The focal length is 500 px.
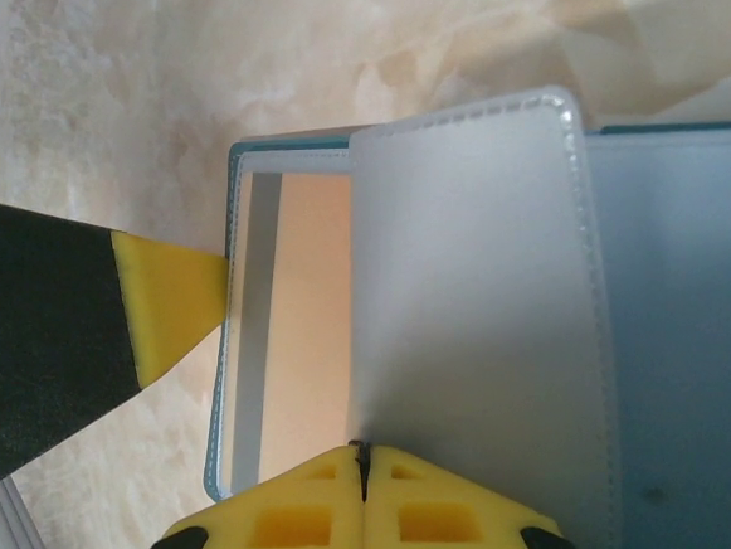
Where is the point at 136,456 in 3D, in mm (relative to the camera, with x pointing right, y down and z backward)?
(-96, 77, -205)

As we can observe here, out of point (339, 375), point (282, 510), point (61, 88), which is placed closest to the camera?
point (282, 510)

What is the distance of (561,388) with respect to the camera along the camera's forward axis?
0.072 metres

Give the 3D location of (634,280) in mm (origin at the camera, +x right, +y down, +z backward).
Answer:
(37, 1, -67)

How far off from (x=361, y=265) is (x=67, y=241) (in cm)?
5.9

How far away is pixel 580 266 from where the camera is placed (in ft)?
0.230

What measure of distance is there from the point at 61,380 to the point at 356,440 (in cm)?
6.2

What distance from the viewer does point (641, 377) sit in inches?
2.63

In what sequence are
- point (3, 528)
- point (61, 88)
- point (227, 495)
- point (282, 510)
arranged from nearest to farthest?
point (282, 510) → point (227, 495) → point (61, 88) → point (3, 528)

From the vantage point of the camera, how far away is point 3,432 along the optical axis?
9.5 cm

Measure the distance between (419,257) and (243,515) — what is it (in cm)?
4.9

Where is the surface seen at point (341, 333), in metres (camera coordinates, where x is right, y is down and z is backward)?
(-0.005, 0.013, -0.109)

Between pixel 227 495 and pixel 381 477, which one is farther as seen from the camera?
pixel 227 495

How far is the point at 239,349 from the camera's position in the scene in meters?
0.137

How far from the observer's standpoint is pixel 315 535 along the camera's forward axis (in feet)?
0.229

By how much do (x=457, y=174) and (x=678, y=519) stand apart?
0.059m

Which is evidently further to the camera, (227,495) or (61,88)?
(61,88)

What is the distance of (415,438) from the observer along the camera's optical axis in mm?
89

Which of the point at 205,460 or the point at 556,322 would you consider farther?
the point at 205,460

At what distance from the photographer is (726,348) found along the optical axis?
0.198ft

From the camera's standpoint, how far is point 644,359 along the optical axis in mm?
67

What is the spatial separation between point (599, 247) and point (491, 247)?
16mm

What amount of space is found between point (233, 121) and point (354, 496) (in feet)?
0.364
